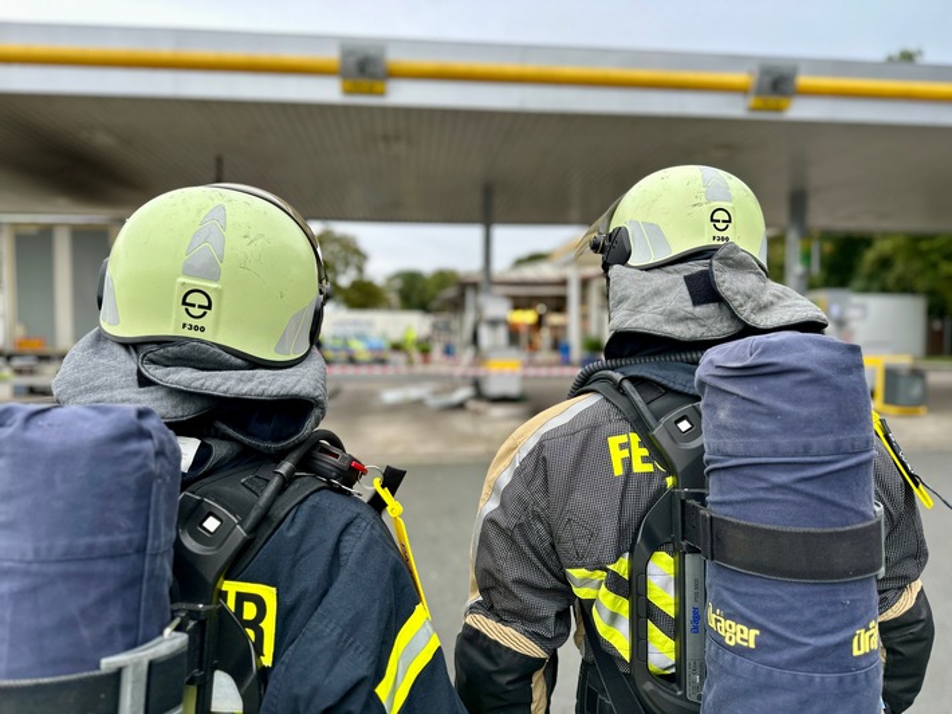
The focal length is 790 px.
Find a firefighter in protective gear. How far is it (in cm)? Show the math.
Position in the image: (620, 471)
Endpoints: (543, 709), (740, 181)
Span in pixels = √((740 − 543)² + (709 − 181)²) = 564 px
Physical span ≈ 79.8 cm
Distance = focal length × physical span / span in pixels = 790 × 79.8 / 564 = 111.8 cm
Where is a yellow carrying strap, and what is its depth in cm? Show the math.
Position in the image: (401, 536)
Endpoints: (378, 477), (428, 616)
Span in pixels = √((428 − 378)² + (616 − 477)²) = 148 px
Physical span ≈ 18.8 cm
Distance = focal length × physical span / span in pixels = 790 × 18.8 / 148 = 100.4 cm
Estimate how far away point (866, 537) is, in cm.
81.8
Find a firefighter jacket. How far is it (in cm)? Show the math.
Position in the image: (587, 548)
Endpoints: (471, 588), (881, 451)
Span in pixels = √((881 − 471)² + (588 − 451)²) = 432 px
Physical span ≈ 60.9 cm
Distance = focal length × physical span / span in pixels = 790 × 60.9 / 432 = 111.4 cm
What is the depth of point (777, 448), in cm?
81.1
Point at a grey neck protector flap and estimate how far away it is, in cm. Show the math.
Position in the image: (200, 388)
Endpoints: (63, 364), (326, 410)
Span in pixels = √((326 − 63)² + (410 − 364)²) = 267 px
Physical span ≈ 31.2 cm
Distance = focal length × physical span / span in pixels = 790 × 31.2 / 267 = 92.3 cm
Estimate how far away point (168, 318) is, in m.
0.925
